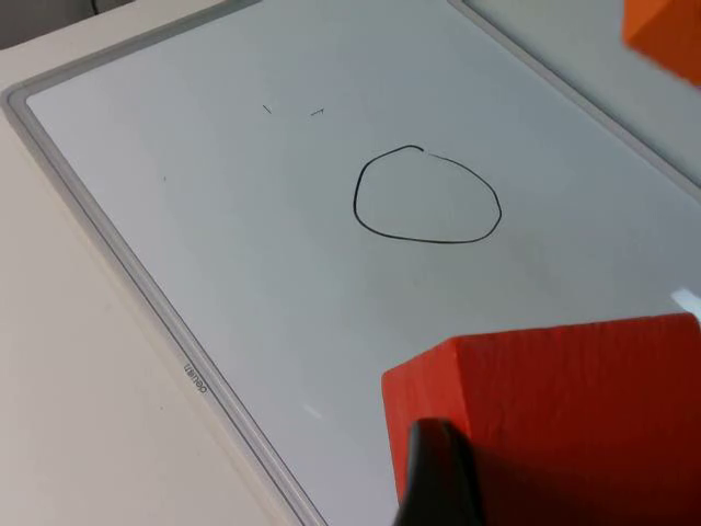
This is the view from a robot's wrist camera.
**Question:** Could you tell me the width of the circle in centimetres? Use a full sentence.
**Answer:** Side to side, the width of the circle is about 10.6 centimetres.

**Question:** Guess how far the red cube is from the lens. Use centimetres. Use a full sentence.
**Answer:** Seen from the camera, the red cube lies at a depth of 11.4 centimetres.

